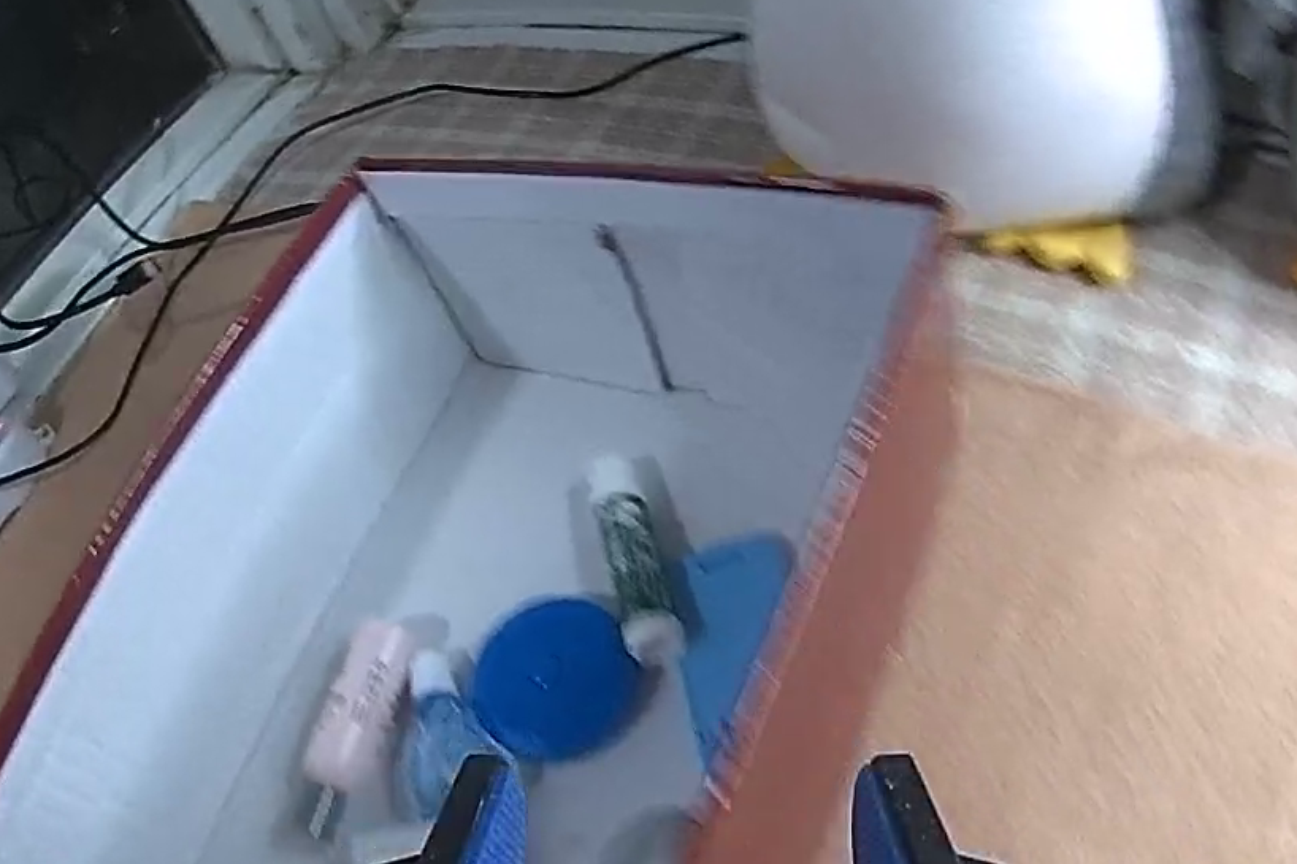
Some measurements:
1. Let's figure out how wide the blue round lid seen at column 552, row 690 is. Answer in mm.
48mm
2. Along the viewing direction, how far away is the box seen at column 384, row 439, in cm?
33.4cm
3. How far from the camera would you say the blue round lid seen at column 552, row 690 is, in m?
0.275m
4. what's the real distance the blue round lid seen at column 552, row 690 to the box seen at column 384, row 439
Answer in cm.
11.9cm
